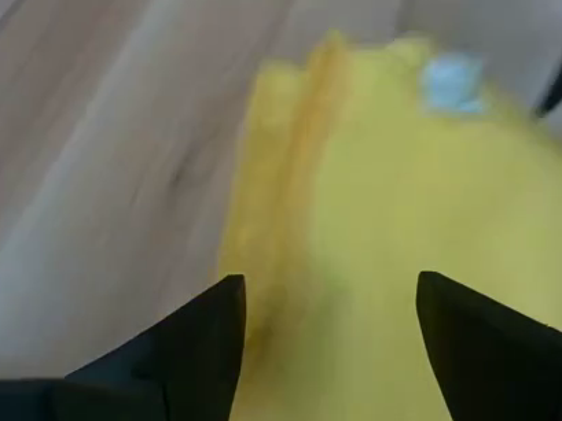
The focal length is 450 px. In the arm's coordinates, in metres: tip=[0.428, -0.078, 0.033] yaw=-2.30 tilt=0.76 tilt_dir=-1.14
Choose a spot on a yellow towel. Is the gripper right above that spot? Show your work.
Yellow towel: pixel (392, 189)
Going straight down, the gripper lands at: (291, 306)
Gap right in the image ~ 0.035 m
Gap up in the image ~ 0.041 m
Image right, in the arm's axes = (cos(yaw), sin(yaw)) = (cos(-2.30), sin(-2.30)) = (-0.666, -0.746)
Image up, in the arm's axes = (-sin(yaw), cos(yaw)) = (0.746, -0.666)
Move = gap right * image right + gap up * image up = 0.035 * (-0.666, -0.746) + 0.041 * (0.746, -0.666) = (0.007, -0.053) m
Goal = tip + move = (0.428, -0.078) + (0.007, -0.053) = (0.435, -0.131) m
Length of the move = sqrt(0.007**2 + (-0.053)**2) = 0.053 m
Lined up (within 0.02 m)? 0.053 >= 0.02, so no
